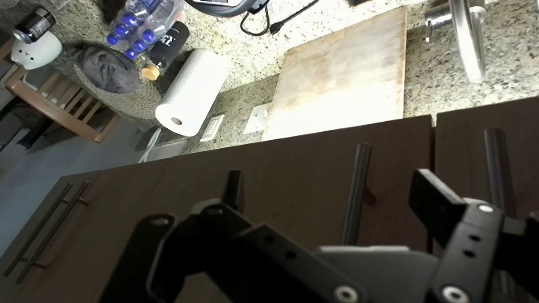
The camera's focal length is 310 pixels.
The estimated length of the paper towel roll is 322 mm.
